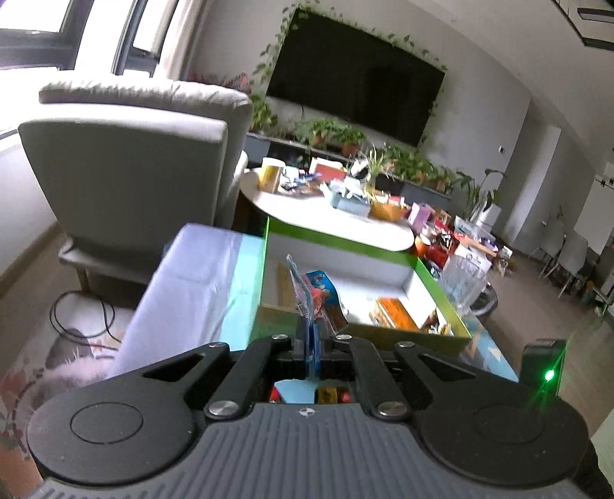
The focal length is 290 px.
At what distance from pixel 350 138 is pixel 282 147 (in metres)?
0.643

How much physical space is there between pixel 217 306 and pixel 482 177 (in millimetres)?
3630

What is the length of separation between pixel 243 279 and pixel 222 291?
43mm

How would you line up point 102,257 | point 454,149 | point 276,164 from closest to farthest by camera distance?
1. point 102,257
2. point 276,164
3. point 454,149

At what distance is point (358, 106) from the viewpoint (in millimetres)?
2390

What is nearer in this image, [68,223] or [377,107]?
[68,223]

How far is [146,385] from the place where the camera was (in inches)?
2.47

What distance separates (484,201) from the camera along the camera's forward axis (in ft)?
9.158

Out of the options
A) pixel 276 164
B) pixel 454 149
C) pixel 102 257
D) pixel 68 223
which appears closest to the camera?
pixel 68 223

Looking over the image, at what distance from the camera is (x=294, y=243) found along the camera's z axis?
1.495ft

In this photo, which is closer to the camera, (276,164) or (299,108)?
(276,164)

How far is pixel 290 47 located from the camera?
2.014 meters

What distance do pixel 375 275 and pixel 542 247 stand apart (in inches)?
174.56

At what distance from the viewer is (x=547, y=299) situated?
255.9cm

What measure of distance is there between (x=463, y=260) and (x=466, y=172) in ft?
10.068

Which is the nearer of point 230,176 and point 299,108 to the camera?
point 230,176

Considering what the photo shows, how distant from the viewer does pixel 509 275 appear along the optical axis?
2.732m

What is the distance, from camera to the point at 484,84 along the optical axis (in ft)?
7.659

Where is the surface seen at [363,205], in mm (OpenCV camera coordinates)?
(222, -202, 1095)

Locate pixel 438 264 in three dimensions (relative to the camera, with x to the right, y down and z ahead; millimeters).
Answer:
(555, 29, 1127)

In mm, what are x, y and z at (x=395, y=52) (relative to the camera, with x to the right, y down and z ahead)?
(836, -1933, 2103)

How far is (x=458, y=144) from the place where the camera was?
2709 millimetres

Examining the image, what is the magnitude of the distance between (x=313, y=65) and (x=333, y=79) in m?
0.223
